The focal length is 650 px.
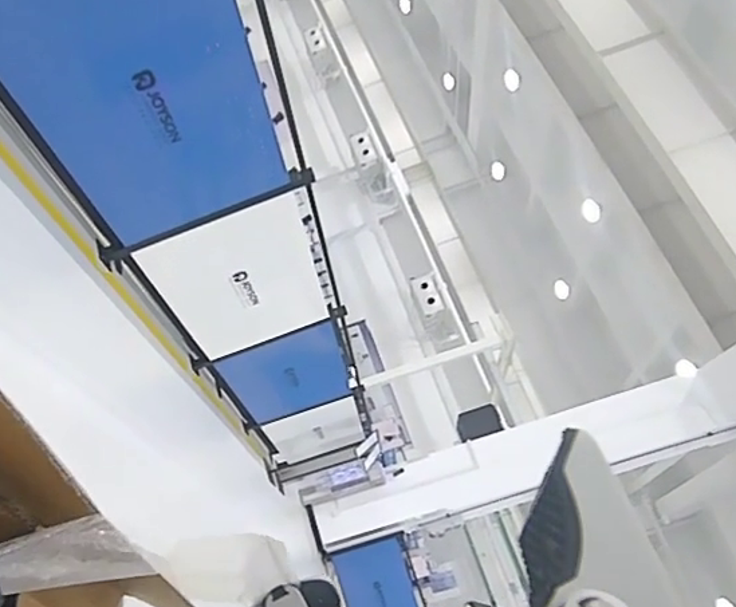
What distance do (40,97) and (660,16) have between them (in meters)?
9.530

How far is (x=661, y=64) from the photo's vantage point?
962.2 centimetres

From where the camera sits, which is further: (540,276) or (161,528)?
(540,276)

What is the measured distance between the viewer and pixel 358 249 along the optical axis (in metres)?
10.305

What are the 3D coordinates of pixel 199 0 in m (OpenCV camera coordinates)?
(-0.614, -1.103, 2.414)

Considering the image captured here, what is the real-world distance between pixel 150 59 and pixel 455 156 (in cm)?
910.0

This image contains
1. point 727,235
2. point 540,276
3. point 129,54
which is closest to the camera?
point 129,54

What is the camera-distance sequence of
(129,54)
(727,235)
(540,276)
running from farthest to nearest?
1. (540,276)
2. (727,235)
3. (129,54)

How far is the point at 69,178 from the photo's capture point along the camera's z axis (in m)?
2.794

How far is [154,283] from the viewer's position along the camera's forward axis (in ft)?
11.758

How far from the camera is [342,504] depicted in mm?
7926

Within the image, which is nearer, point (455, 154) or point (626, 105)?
point (626, 105)

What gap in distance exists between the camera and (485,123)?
1123.8 centimetres

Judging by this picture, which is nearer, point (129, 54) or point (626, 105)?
point (129, 54)

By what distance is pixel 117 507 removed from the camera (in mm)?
2296

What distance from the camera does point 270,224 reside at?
353.9 cm

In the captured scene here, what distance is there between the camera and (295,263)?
3911 millimetres

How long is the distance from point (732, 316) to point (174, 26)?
27.717ft

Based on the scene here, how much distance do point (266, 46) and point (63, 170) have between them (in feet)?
3.328

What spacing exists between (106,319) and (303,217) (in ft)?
3.988

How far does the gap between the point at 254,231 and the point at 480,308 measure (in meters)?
7.201

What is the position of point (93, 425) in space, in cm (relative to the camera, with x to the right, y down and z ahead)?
(-106.5, 46.7, 235.1)

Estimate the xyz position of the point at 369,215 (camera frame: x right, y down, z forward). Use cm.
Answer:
(0.2, -136.3, 1053.8)
